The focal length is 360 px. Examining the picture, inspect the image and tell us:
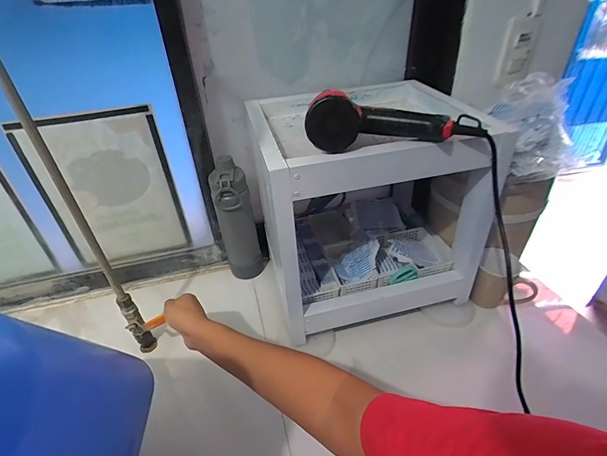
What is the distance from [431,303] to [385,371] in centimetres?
16.4

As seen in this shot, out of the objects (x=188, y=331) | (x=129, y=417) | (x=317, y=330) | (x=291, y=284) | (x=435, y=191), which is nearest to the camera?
(x=129, y=417)

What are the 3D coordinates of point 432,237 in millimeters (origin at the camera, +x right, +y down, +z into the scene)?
(273, 21, 755)

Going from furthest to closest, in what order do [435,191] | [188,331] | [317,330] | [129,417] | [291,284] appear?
1. [435,191]
2. [317,330]
3. [291,284]
4. [188,331]
5. [129,417]

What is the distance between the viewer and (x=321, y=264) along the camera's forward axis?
0.69 meters

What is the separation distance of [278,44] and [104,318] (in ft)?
2.09

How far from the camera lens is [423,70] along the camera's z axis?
0.76 metres

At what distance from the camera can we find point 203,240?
2.593 feet

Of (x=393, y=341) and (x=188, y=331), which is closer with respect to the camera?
(x=188, y=331)

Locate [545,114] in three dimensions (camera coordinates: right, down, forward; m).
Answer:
(0.417, -0.196, 0.616)

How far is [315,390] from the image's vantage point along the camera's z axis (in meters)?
0.39

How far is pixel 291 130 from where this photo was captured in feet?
2.05

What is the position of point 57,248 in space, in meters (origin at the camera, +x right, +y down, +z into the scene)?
(-0.489, 0.041, 0.712)

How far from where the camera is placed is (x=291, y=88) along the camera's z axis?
70.9cm

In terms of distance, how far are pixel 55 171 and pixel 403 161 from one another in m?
0.46

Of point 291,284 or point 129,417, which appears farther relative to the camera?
point 291,284

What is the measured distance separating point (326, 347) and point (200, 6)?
62.3 centimetres

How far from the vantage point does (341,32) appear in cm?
67.5

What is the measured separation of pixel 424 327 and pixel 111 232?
639 mm

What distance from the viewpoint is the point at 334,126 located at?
1.481ft

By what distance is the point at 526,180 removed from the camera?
0.60 meters

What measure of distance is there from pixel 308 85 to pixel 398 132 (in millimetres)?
304

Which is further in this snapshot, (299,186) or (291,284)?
(291,284)
